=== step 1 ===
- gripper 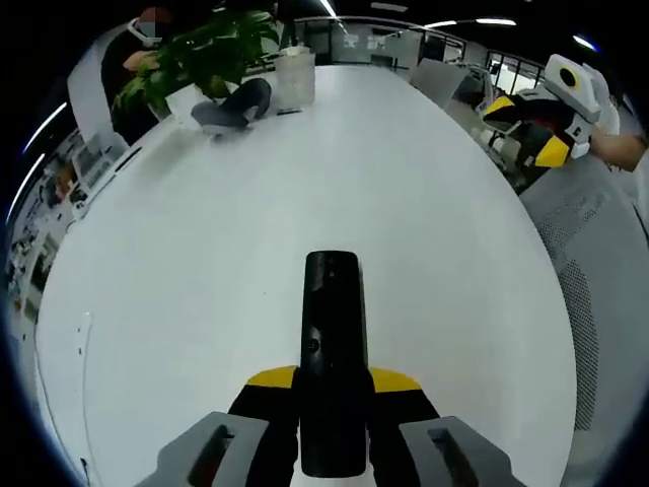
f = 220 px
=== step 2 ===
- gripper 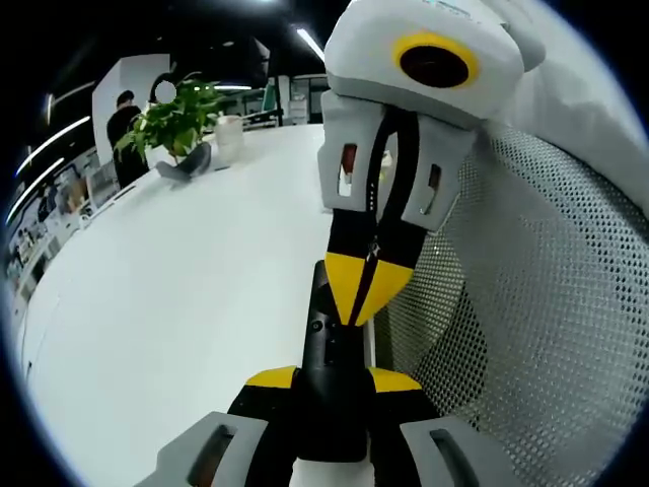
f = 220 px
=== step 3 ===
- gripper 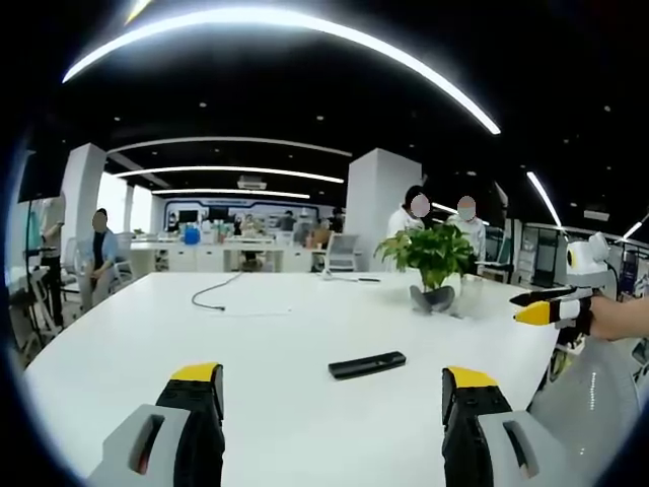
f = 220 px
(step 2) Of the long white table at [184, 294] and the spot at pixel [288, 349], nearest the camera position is the spot at pixel [288, 349].
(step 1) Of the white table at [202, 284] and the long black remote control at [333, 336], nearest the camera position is the long black remote control.
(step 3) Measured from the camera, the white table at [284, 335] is 18.4in away.
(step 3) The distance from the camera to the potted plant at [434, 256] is 28.0in.
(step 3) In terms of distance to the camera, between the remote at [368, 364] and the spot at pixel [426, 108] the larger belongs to the spot at pixel [426, 108].
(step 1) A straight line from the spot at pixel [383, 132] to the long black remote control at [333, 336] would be 12.3in long.
